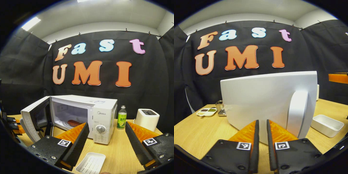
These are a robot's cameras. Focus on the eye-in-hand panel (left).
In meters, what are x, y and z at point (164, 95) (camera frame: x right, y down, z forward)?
(0.771, 0.098, 0.475)

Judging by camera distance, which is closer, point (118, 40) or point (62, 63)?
point (118, 40)

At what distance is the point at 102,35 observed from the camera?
0.805m

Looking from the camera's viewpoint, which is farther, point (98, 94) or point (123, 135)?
point (98, 94)

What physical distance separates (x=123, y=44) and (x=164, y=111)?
0.998 metres

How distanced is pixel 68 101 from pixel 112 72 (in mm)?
543

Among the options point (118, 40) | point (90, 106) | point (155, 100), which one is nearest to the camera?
point (90, 106)

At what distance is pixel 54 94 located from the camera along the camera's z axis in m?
0.998

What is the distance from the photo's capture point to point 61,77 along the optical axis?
94.3cm

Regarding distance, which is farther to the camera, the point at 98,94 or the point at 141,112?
the point at 98,94

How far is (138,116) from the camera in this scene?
43.0cm

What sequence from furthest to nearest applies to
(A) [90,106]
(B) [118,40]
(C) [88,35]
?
(C) [88,35], (B) [118,40], (A) [90,106]

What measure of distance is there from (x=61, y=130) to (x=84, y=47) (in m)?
1.014

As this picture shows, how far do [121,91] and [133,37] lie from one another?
0.833 meters

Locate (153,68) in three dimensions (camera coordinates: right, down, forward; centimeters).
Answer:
(66.7, -23.1, 55.0)

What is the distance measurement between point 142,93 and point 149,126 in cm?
41.6

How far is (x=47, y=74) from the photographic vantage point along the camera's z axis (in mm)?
1025

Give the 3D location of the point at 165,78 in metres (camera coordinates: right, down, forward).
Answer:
(0.807, -0.114, 0.473)

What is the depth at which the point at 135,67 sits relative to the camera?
0.635 metres

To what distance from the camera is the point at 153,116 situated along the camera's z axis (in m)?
0.282

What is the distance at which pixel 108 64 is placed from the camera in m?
0.750

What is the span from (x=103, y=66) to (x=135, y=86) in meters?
0.414

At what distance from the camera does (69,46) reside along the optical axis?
3.095 ft
